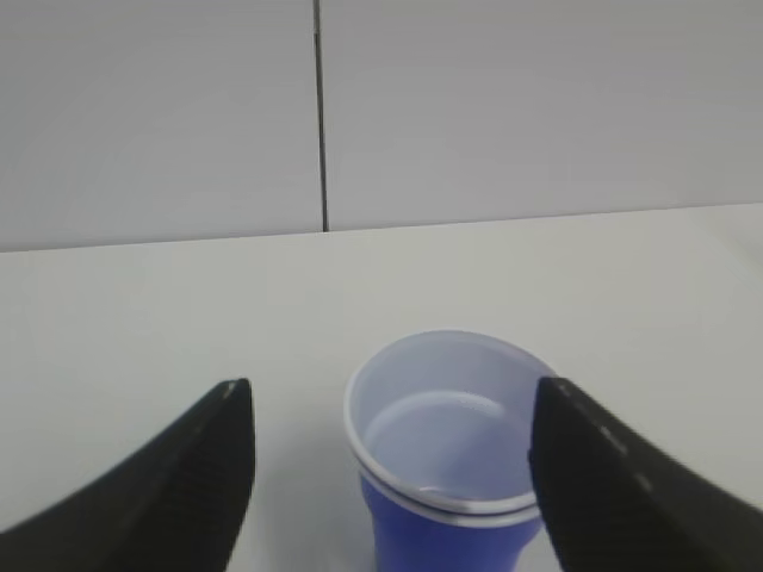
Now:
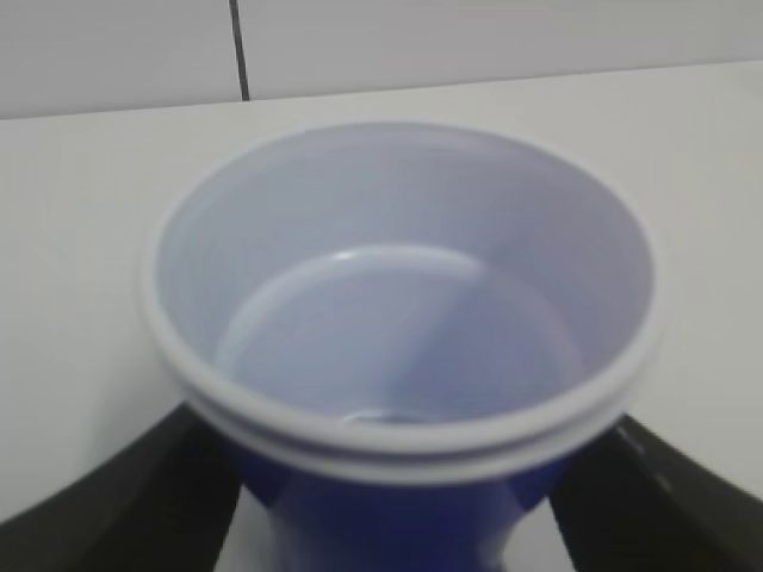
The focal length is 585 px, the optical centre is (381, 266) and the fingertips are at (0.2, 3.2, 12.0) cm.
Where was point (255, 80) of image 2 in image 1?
[334, 216]
